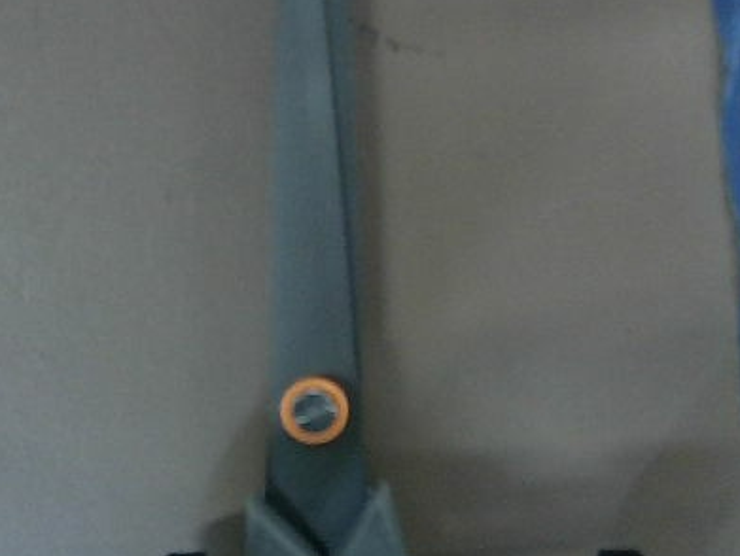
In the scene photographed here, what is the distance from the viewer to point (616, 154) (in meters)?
0.138

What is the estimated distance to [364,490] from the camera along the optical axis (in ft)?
0.462

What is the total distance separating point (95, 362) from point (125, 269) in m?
0.017

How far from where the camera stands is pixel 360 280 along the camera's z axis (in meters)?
0.140

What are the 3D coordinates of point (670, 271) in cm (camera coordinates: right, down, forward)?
(4.8, -0.1, 14.2)

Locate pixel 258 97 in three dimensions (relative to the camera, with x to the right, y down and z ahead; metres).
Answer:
(-0.017, -0.028, 0.134)

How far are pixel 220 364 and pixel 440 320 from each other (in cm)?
3.7

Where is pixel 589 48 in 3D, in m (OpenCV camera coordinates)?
(0.033, -0.035, 0.134)

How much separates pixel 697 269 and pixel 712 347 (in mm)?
13

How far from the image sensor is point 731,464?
0.149m

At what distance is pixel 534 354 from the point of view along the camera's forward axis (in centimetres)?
14.4

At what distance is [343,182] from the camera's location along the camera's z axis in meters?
0.132

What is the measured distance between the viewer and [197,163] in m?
0.136

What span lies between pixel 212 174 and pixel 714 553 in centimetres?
10.6

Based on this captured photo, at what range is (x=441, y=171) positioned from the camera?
0.137 meters

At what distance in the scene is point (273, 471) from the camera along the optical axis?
14.1 centimetres

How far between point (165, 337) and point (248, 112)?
0.128 ft

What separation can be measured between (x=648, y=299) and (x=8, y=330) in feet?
0.341
